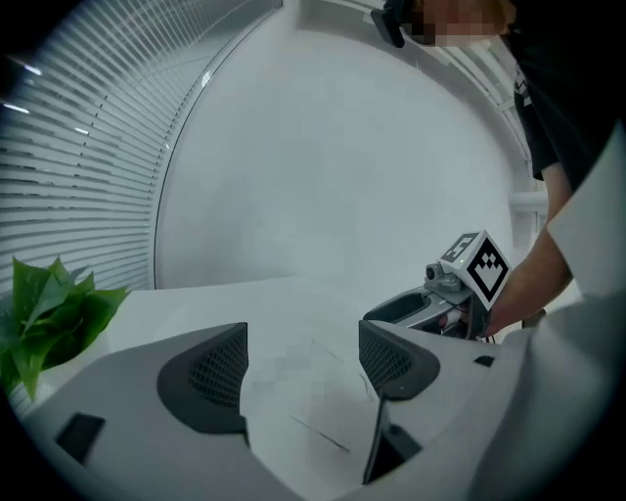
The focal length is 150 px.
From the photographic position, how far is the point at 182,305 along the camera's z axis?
0.877ft

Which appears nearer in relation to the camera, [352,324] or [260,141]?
[352,324]

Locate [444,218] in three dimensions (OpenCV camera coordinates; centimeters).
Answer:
(75.8, -18.1, 66.5)

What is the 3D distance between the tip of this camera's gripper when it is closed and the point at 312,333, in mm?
253

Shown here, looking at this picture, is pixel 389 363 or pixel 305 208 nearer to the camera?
pixel 389 363

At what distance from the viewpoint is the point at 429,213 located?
67.6cm

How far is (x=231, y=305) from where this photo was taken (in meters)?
0.34

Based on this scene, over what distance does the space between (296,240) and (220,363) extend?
2.192 feet

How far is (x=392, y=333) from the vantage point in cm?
6.1

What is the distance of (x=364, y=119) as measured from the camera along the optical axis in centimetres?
63.8

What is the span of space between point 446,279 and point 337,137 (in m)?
0.79

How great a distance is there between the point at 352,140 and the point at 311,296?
2.564 ft

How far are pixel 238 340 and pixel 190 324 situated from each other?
0.889 feet

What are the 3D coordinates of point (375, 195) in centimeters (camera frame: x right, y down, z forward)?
(32.5, -28.4, 69.7)

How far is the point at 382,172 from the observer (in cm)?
68.5

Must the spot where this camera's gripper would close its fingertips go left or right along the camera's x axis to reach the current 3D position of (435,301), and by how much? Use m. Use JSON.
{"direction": "right", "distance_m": 0.150}

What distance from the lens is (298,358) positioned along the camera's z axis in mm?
237

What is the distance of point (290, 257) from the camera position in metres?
0.72

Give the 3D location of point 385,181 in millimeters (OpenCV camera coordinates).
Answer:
(392, -365, 691)

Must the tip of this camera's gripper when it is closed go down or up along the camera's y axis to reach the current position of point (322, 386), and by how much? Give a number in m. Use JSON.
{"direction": "down", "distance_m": 0.164}

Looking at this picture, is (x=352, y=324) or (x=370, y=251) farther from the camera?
(x=370, y=251)

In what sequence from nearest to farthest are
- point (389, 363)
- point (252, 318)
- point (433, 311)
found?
point (389, 363) → point (433, 311) → point (252, 318)

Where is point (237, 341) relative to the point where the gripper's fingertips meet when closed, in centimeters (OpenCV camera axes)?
(-5.0, -0.1, -3.9)

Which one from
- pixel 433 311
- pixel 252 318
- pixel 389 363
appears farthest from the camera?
pixel 252 318

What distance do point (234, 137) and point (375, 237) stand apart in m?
0.86

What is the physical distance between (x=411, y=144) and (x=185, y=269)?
1390 mm

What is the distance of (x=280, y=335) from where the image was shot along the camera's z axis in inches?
11.33
